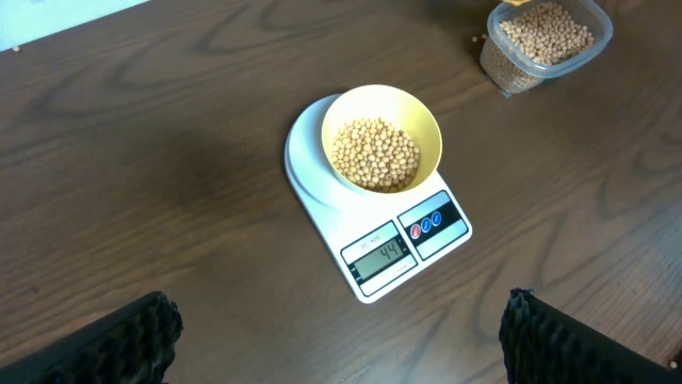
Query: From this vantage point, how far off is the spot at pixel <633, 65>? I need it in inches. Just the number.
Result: 20.6
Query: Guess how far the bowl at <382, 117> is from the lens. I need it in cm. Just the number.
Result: 38.9
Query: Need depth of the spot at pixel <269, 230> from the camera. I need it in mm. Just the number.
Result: 376
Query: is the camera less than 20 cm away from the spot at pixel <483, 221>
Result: No.
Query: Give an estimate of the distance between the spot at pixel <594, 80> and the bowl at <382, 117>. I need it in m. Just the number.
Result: 0.356
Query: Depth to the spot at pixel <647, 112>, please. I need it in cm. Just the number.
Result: 49.6
